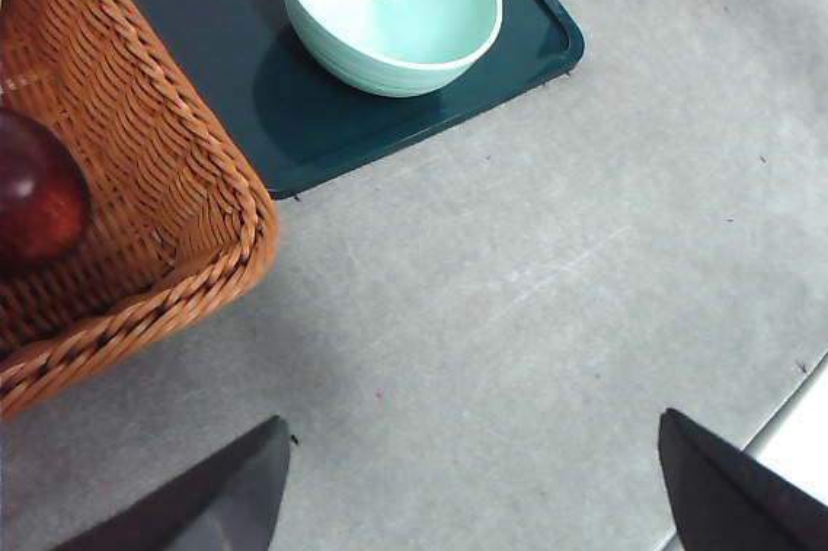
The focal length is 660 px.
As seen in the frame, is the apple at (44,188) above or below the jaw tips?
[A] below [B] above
[B] above
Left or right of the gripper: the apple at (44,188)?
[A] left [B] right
[A] left
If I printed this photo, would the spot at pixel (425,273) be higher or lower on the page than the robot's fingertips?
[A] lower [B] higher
[B] higher
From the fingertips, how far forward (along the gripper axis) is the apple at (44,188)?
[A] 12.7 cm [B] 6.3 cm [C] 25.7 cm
[A] 12.7 cm
